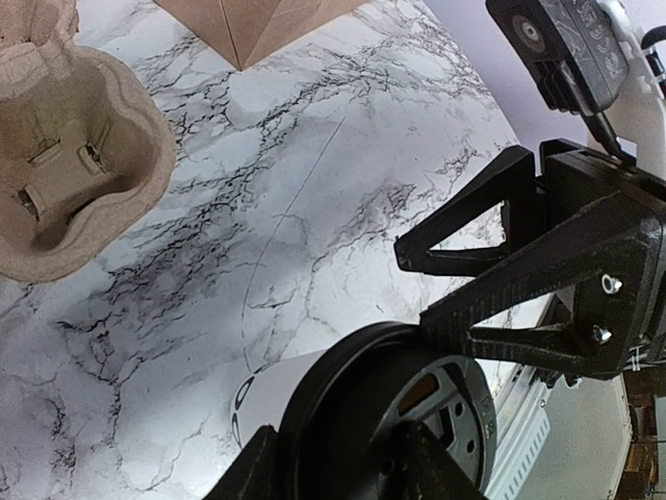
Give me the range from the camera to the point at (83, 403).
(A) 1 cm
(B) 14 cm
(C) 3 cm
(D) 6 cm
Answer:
B
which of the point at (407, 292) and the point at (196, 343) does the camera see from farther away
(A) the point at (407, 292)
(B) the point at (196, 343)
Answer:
A
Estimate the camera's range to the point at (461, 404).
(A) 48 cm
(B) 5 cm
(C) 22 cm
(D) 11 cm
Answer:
D
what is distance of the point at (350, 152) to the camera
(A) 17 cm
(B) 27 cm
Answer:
B
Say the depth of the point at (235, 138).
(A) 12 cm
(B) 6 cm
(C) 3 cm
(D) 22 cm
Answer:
D
